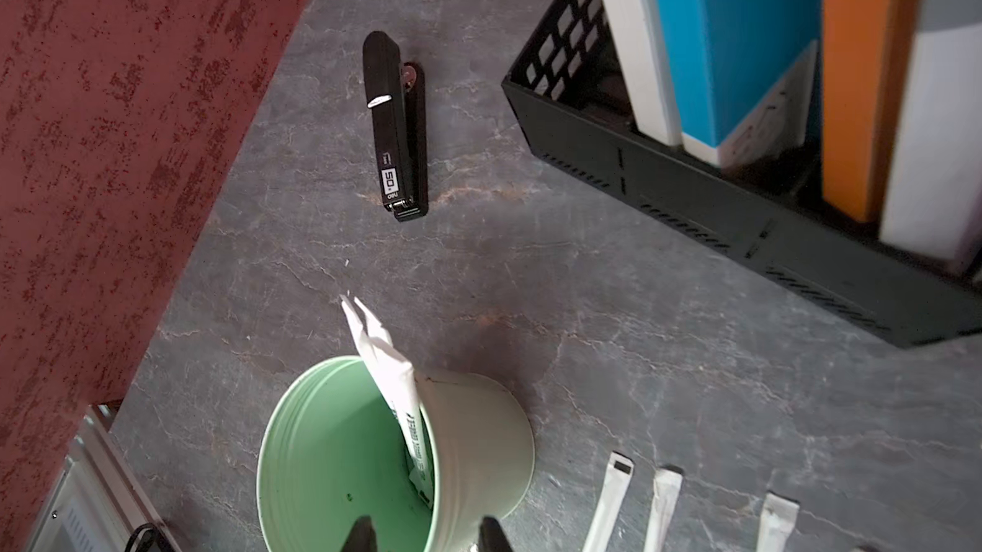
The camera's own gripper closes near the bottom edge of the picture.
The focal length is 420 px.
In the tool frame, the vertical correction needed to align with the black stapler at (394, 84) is 9 centimetres up.
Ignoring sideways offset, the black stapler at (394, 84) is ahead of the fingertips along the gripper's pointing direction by 34 centimetres.
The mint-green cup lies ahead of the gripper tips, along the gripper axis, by 12 centimetres.
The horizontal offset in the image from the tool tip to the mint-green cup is 6 centimetres to the left.
